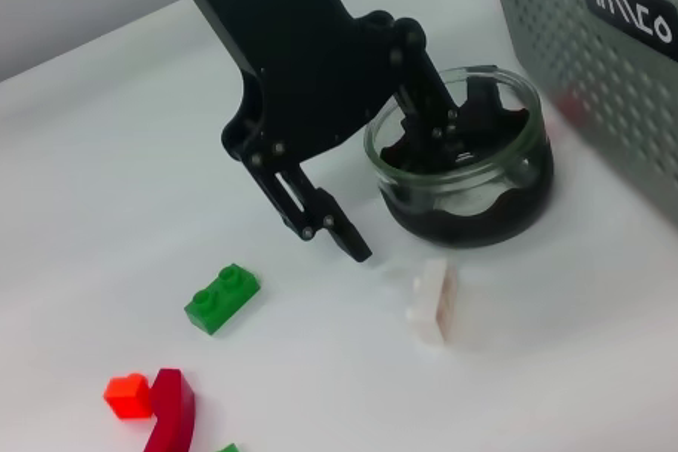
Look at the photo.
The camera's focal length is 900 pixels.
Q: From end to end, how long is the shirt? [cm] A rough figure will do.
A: shirt not visible
